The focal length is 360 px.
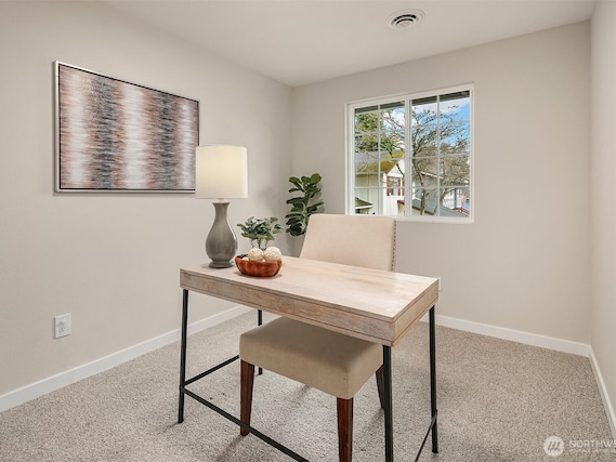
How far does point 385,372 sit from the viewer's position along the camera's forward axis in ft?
3.76

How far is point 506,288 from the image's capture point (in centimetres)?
288

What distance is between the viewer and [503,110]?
2.81m

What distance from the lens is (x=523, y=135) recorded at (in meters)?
2.75

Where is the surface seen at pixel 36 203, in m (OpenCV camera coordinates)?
(-1.51, -0.15, 1.94)

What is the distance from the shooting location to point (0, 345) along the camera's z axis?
1.83 metres

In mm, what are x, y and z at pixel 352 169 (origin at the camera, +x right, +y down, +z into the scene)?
(447, -628, 3669)

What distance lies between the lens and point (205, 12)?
234 cm

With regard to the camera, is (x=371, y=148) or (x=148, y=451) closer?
(x=148, y=451)

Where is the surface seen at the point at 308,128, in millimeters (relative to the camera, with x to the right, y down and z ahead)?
(-4, -1098, 3836)

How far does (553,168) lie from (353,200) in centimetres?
168

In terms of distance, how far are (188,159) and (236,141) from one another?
597 millimetres

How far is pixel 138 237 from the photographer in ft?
8.15

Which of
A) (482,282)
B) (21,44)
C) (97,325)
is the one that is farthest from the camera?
(482,282)

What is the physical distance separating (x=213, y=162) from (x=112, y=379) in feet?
5.02

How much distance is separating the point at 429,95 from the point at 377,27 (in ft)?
2.86

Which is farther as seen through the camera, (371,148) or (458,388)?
(371,148)

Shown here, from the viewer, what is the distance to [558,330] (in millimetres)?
2702

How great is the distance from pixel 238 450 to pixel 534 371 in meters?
1.91

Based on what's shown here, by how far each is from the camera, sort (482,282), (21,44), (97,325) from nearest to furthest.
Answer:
(21,44)
(97,325)
(482,282)

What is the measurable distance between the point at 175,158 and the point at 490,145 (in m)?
2.45

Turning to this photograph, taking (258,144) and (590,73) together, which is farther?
(258,144)

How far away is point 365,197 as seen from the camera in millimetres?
3630
